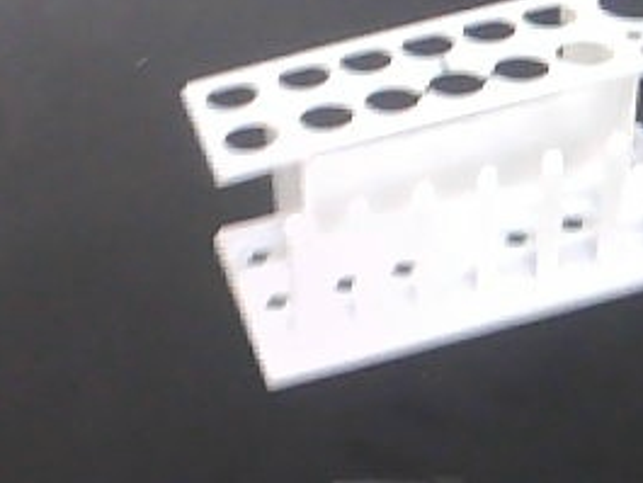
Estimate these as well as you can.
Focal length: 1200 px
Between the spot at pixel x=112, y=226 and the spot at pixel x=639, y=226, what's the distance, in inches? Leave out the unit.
10.0

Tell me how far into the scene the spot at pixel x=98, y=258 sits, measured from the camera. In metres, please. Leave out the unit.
0.583

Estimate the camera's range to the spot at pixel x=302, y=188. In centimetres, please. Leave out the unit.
49.5

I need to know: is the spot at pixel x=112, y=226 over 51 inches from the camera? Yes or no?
no

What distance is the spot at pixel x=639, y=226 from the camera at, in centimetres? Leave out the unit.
55.2

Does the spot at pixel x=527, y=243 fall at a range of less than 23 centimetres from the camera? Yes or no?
no

